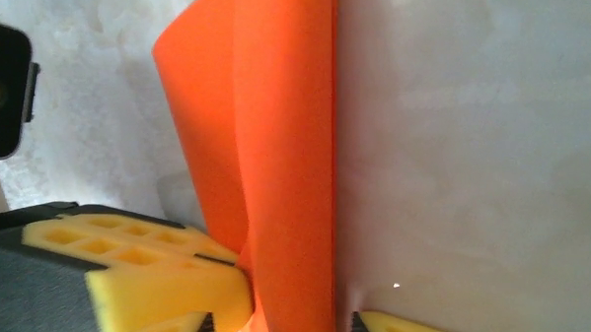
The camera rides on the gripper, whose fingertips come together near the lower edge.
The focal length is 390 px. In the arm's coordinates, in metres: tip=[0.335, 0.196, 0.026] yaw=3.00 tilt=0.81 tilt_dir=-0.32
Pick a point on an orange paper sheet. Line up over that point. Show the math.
Orange paper sheet: at (245, 59)
Going straight down, the gripper lands at: (284, 330)
Error right in the picture ≈ -0.011 m
Error up in the picture ≈ 0.062 m
Picture right, in the arm's axes = (cos(yaw), sin(yaw)) = (cos(3.00), sin(3.00)) = (-0.990, 0.141)
Picture up, in the arm's axes = (-sin(yaw), cos(yaw)) = (-0.141, -0.990)
Move = error right × picture right + error up × picture up = -0.011 × (-0.990, 0.141) + 0.062 × (-0.141, -0.990) = (0.002, -0.063) m
Target = tip + move = (0.335, 0.196) + (0.002, -0.063) = (0.337, 0.133) m
Distance to move = √(0.002² + (-0.063)²) = 0.063 m
Lined up to begin with (within 0.02 m)? 0.063 ≥ 0.02, so no
